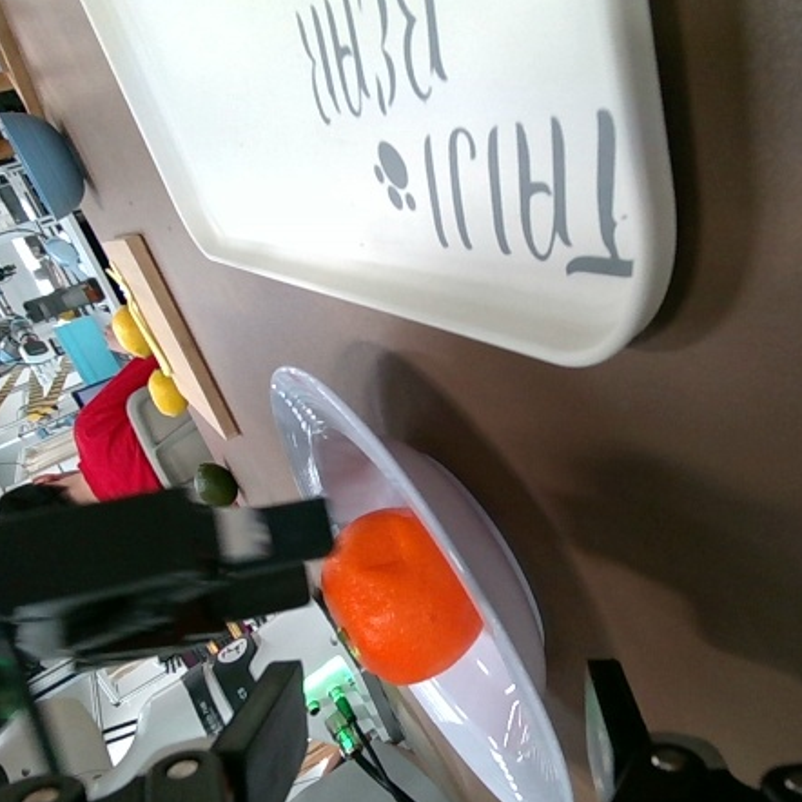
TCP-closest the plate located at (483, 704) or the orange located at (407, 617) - The orange.
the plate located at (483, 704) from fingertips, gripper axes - Right by 0.4 inches, down by 3.3 inches and forward by 5.9 inches.
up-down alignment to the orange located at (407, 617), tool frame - Down by 0.8 inches.
